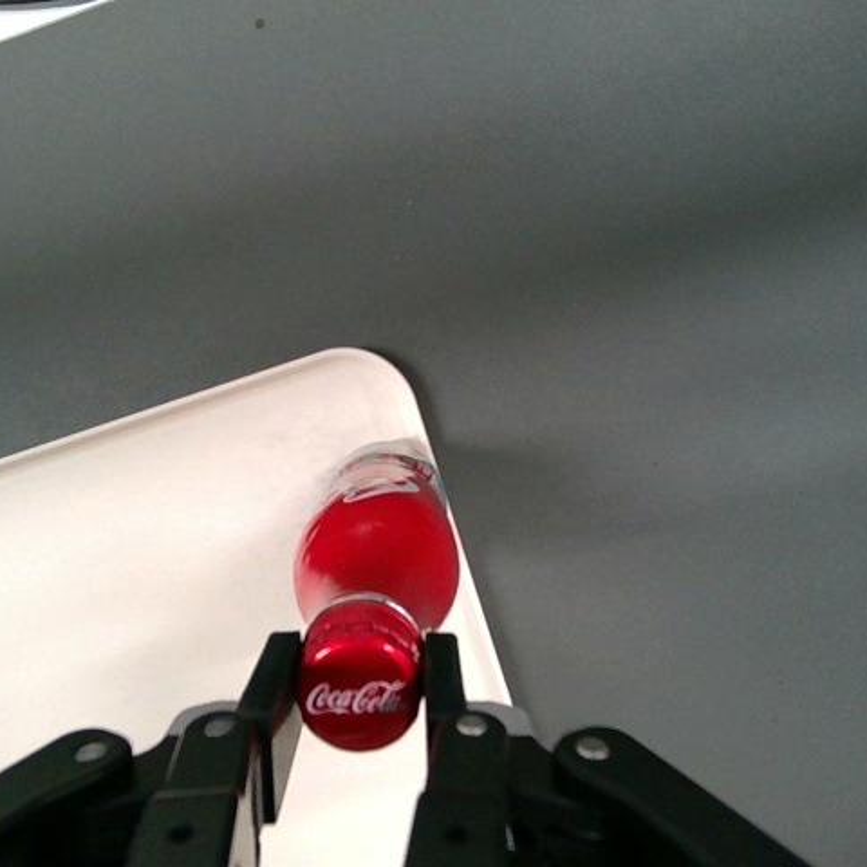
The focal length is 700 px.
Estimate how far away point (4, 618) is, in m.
0.34
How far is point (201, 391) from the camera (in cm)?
32.5
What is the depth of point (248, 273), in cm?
32.1
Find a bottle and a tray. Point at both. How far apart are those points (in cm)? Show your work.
Bottle: pixel (378, 564), depth ≈ 18.2 cm
Tray: pixel (96, 577), depth ≈ 33.3 cm
Difference in the image plane ≈ 14.4 cm
Depth difference = 33.3 - 18.2 = 15.1 cm
Total distance = sqrt(difference in the image plane^2 + depth difference^2) = sqrt(14.4^2 + 15.1^2) = 20.9 cm
